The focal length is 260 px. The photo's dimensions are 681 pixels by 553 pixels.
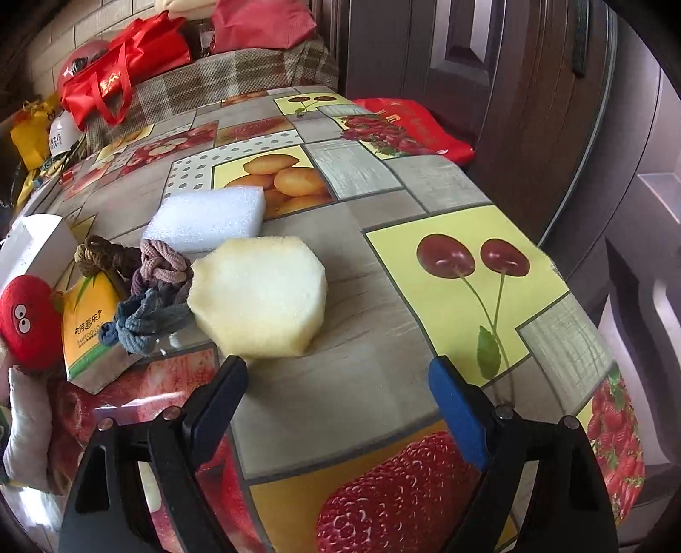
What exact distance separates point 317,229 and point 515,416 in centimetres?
14.4

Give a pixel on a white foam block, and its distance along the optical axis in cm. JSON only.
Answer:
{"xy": [209, 221], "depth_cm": 14.6}

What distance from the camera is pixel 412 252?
0.15 m

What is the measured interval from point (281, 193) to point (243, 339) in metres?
0.13

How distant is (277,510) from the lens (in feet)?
0.24

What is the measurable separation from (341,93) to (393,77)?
0.478 ft

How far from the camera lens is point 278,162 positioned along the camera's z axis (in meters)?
0.22

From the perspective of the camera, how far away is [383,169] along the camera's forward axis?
0.21 m

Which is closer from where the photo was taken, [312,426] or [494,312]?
[312,426]

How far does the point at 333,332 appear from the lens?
0.397 ft

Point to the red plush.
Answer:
(26,315)

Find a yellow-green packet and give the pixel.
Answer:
(90,328)

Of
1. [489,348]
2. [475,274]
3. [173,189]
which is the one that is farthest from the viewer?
[173,189]

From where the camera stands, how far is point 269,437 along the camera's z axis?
91 millimetres

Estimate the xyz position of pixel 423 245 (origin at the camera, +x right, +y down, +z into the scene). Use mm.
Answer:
(52, -26, 154)

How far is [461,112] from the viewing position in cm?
41.2

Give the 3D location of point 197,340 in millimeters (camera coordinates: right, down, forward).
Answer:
(-70, 26, 115)

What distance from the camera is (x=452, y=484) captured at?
0.08m

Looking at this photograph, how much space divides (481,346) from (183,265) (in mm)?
151
